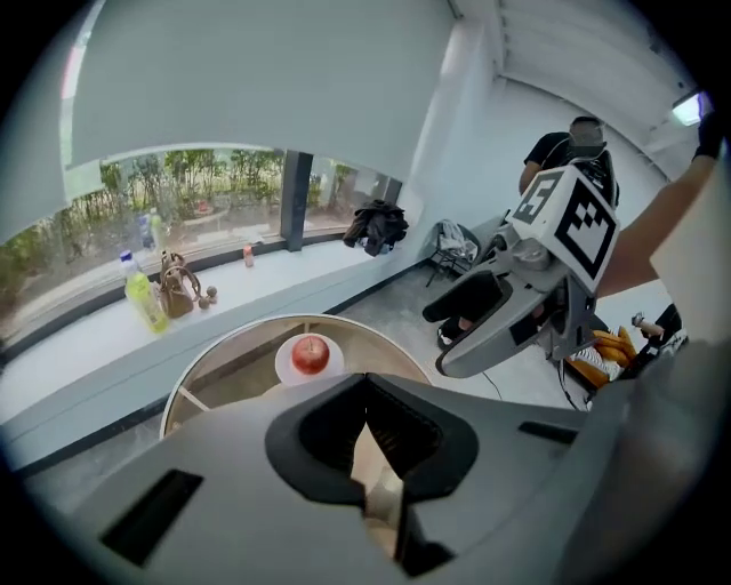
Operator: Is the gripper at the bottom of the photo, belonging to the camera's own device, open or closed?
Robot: The gripper appears to be closed or very nearly closed, with its tips together.
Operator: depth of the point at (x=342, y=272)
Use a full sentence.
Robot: The point at (x=342, y=272) is at a depth of 1.00m.
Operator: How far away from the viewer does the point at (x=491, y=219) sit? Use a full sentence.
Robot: The point at (x=491, y=219) is at a depth of 1.92m.
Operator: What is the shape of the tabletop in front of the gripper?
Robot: Round
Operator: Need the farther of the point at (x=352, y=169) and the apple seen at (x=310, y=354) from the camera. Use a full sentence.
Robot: Of the pair the point at (x=352, y=169) and the apple seen at (x=310, y=354), the one farther out is the point at (x=352, y=169).
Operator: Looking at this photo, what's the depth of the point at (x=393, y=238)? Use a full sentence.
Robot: The scene depth at the point at (x=393, y=238) is 1.35m.
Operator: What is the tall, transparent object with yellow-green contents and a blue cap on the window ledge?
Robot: A bottle
